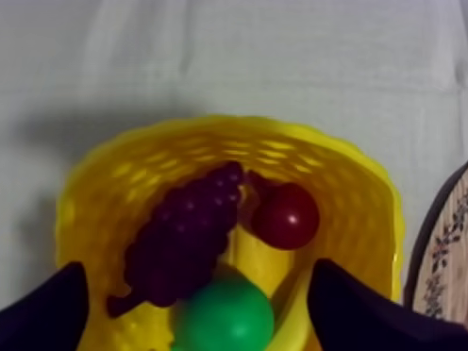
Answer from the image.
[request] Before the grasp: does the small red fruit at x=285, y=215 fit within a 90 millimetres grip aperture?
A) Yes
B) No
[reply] A)
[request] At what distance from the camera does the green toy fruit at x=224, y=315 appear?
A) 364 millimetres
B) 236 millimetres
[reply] B)
